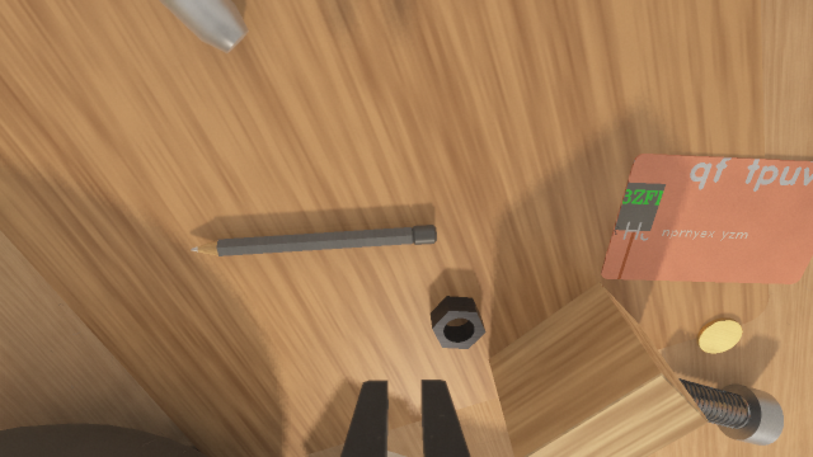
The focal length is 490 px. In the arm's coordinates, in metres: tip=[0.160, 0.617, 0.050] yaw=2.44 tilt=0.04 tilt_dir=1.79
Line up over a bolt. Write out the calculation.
Bolt: at (739, 411)
Going straight down, the gripper lands at: (398, 270)
Gap right in the picture: about 0.150 m
Gap up in the picture: about -0.068 m
Picture right, in the arm's axes = (cos(yaw), sin(yaw)) = (cos(2.44), sin(2.44)) = (-0.764, 0.645)
Picture up, in the arm's axes = (-sin(yaw), cos(yaw)) = (-0.645, -0.764)
Move = gap right * picture right + gap up * picture up = 0.150 * (-0.764, 0.645) + (-0.068) * (-0.645, -0.764) = (-0.071, 0.149) m
Target = tip + move = (0.160, 0.617) + (-0.071, 0.149) = (0.089, 0.766) m
Distance to move = sqrt((-0.071)^2 + 0.149^2) = 0.165 m
Lined up already (within 0.02 m)? 0.165 >= 0.02, so no
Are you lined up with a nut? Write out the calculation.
Nut: at (461, 331)
Going straight down, the gripper lands at: (398, 270)
Gap right in the picture: about 0.027 m
Gap up in the picture: about -0.028 m
Picture right, in the arm's axes = (cos(yaw), sin(yaw)) = (cos(2.44), sin(2.44)) = (-0.764, 0.645)
Picture up, in the arm's axes = (-sin(yaw), cos(yaw)) = (-0.645, -0.764)
Move = gap right * picture right + gap up * picture up = 0.027 * (-0.764, 0.645) + (-0.028) * (-0.645, -0.764) = (-0.003, 0.039) m
Target = tip + move = (0.160, 0.617) + (-0.003, 0.039) = (0.157, 0.656) m
Distance to move = sqrt((-0.003)^2 + 0.039^2) = 0.039 m
Lined up (within 0.02 m)? 0.039 >= 0.02, so no
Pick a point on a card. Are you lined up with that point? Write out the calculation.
Card: at (713, 221)
Going straight down, the gripper lands at: (398, 270)
Gap right in the picture: about 0.123 m
Gap up in the picture: about 0.019 m
Picture right, in the arm's axes = (cos(yaw), sin(yaw)) = (cos(2.44), sin(2.44)) = (-0.764, 0.645)
Picture up, in the arm's axes = (-sin(yaw), cos(yaw)) = (-0.645, -0.764)
Move = gap right * picture right + gap up * picture up = 0.123 * (-0.764, 0.645) + 0.019 * (-0.645, -0.764) = (-0.106, 0.065) m
Target = tip + move = (0.160, 0.617) + (-0.106, 0.065) = (0.054, 0.682) m
Distance to move = sqrt((-0.106)^2 + 0.065^2) = 0.124 m
Lined up (within 0.02 m)? 0.124 >= 0.02, so no
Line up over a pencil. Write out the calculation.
Pencil: at (320, 241)
Going straight down, the gripper lands at: (398, 270)
Gap right in the picture: about -0.029 m
Gap up in the picture: about 0.019 m
Picture right, in the arm's axes = (cos(yaw), sin(yaw)) = (cos(2.44), sin(2.44)) = (-0.764, 0.645)
Picture up, in the arm's axes = (-sin(yaw), cos(yaw)) = (-0.645, -0.764)
Move = gap right * picture right + gap up * picture up = -0.029 * (-0.764, 0.645) + 0.019 * (-0.645, -0.764) = (0.010, -0.033) m
Target = tip + move = (0.160, 0.617) + (0.010, -0.033) = (0.170, 0.584) m
Distance to move = sqrt(0.010^2 + (-0.033)^2) = 0.034 m
Lined up already (within 0.02 m)? 0.034 >= 0.02, so no
